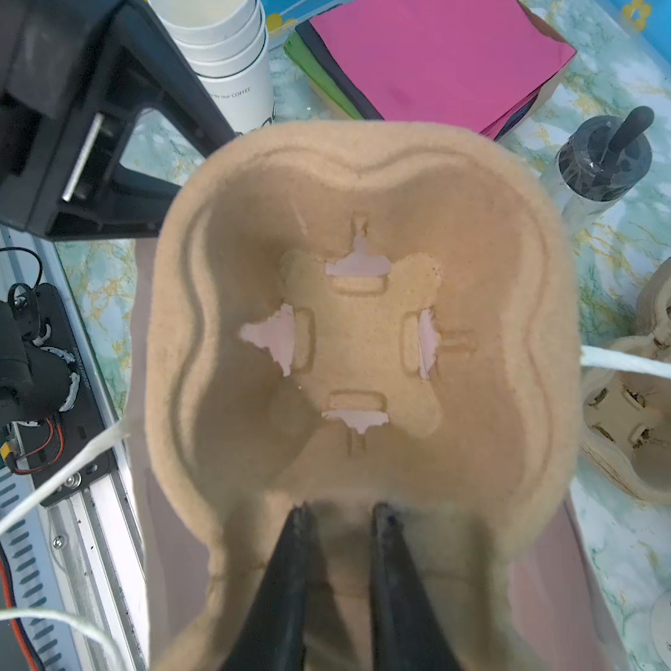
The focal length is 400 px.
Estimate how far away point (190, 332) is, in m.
0.098
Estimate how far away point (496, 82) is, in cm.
41.9
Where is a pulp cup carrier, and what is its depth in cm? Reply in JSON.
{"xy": [362, 196], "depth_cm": 10.6}
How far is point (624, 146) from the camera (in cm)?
31.8
